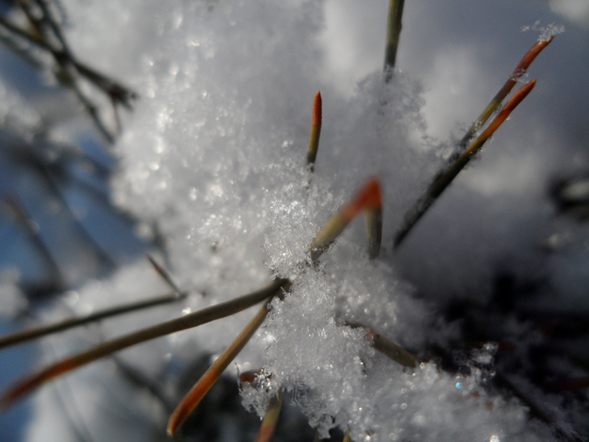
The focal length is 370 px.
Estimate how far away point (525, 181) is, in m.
0.050
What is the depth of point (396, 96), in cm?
4.4
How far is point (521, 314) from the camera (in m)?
0.044
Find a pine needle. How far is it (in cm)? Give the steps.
Location: (458, 165)
Opposite edges: (394, 246), (534, 80)
Size in pixels = sqrt((534 - 394)^2 + (246 - 80)^2) = 217 px
Actual size ≈ 2.2 cm
Distance = focal length * actual size / size in pixels = 370 * 2.2 / 217 = 3.8 cm
